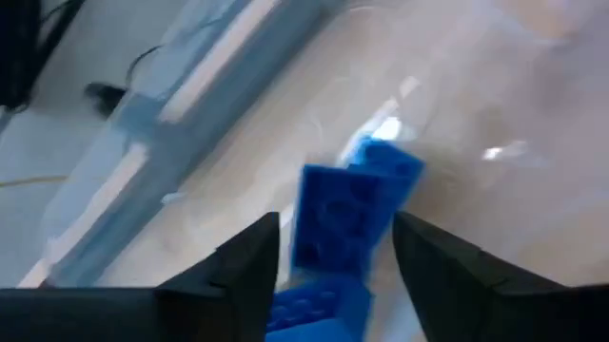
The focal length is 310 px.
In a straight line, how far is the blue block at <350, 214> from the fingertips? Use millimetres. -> Straight-line range from the fingertips to the blue block at <350, 214>: 7 mm.
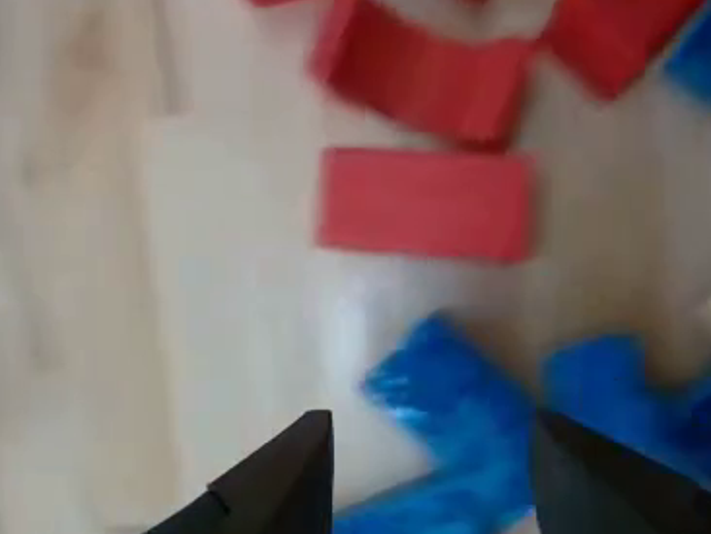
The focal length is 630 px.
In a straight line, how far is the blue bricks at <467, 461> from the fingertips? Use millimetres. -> Straight-line range from the fingertips to the blue bricks at <467, 461>: 89 mm.
